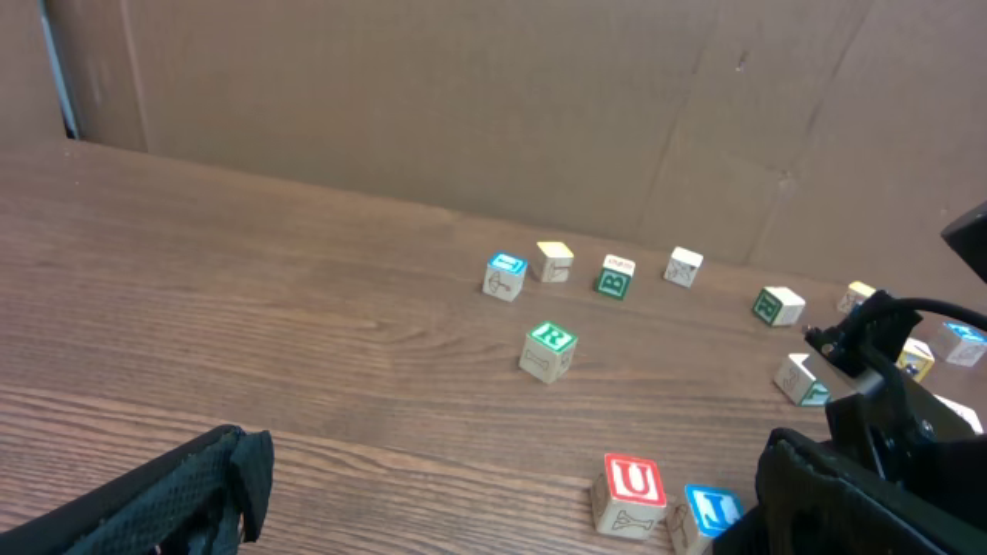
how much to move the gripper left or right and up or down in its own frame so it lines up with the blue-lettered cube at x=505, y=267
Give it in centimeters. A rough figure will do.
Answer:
Aligning the claw with the blue-lettered cube at x=505, y=267 in the gripper frame takes 1 cm right and 12 cm down.
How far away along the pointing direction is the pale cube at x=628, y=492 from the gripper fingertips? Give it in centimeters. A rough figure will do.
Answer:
The approach depth from the fingertips to the pale cube at x=628, y=492 is about 12 cm.
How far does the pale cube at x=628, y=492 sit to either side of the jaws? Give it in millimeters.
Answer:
The side-to-side move that centers the gripper on the pale cube at x=628, y=492 is 71 mm right.
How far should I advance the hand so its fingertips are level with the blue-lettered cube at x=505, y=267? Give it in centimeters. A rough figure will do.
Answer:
Ignoring sideways offset, the blue-lettered cube at x=505, y=267 is ahead of the fingertips along the tool axis by 34 cm.
